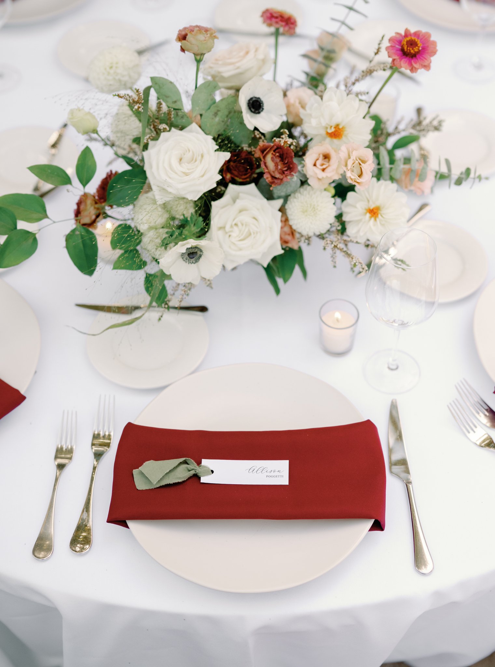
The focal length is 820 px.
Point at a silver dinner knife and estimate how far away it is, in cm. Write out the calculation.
Location: (405, 477)
Opposite edges: (392, 399), (426, 573)
Size in the image = √((426 - 392)² + (573 - 399)²) = 177 px
True size ≈ 19.3 cm
Distance = focal length · true size / size in the image = 820 · 19.3 / 177 = 89.4 cm
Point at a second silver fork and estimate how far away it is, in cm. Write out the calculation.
Location: (98, 453)
Opposite edges: (79, 552), (108, 396)
Size in the image = √((108 - 79)² + (552 - 396)²) = 159 px
True size ≈ 18.0 cm
Distance = focal length · true size / size in the image = 820 · 18.0 / 159 = 92.8 cm
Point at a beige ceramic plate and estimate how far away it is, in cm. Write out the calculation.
Location: (248, 539)
Opposite edges: (248, 363), (250, 591)
Size in the image = √((250 - 248)² + (591 - 363)²) = 228 px
True size ≈ 23.5 cm
Distance = focal length · true size / size in the image = 820 · 23.5 / 228 = 84.5 cm
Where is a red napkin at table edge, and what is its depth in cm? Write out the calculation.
Location: (308, 490)
Opposite edges: (115, 478), (384, 474)
Size in the image = √((384 - 115)² + (478 - 474)²) = 269 px
True size ≈ 28.3 cm
Distance = focal length · true size / size in the image = 820 · 28.3 / 269 = 86.3 cm
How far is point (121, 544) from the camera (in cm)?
86.3
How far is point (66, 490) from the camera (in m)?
0.904
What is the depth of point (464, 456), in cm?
91.6
